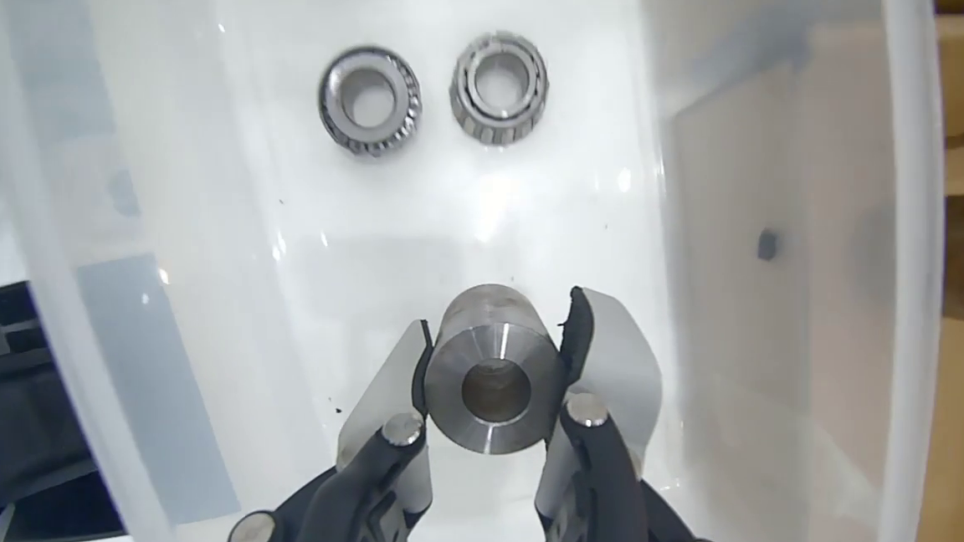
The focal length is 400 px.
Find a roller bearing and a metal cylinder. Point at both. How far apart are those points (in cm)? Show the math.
Roller bearing: pixel (361, 68), depth ≈ 14.3 cm
Metal cylinder: pixel (494, 375), depth ≈ 10.4 cm
Difference in the image plane ≈ 11.6 cm
Depth difference = 14.3 − 10.4 = 3.9 cm
Total distance = √(difference in the image plane² + depth difference²) = √(11.6² + 3.9²) = 12.2 cm
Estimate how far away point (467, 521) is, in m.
0.200
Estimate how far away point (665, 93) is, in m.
0.157
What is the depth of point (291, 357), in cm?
17.9
